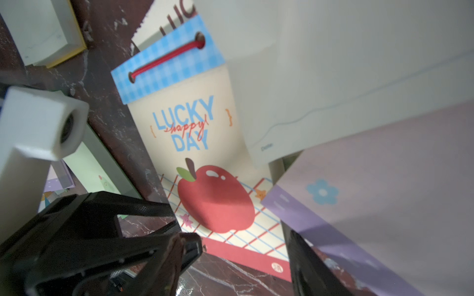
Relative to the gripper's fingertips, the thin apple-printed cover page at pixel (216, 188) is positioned 11 mm to the left, 19 mm up and 20 mm forward.
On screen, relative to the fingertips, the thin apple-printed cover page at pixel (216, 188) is higher.
